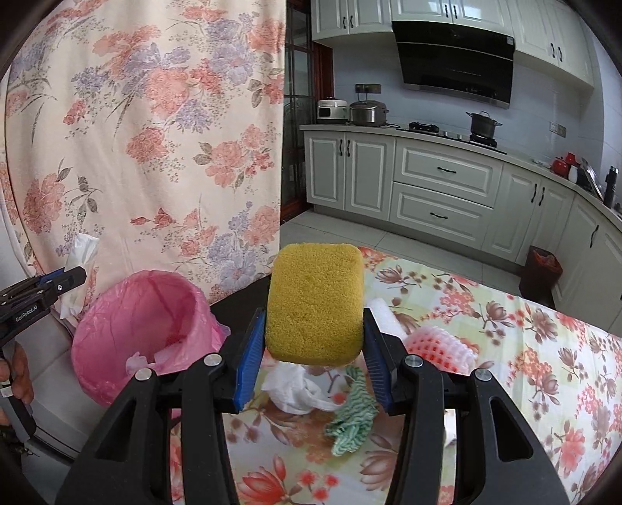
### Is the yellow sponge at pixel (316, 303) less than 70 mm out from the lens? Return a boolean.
False

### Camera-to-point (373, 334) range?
~93 mm.

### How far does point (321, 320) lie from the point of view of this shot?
~108 mm.

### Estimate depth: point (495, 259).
~1340 mm.

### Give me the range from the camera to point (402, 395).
~62 mm.

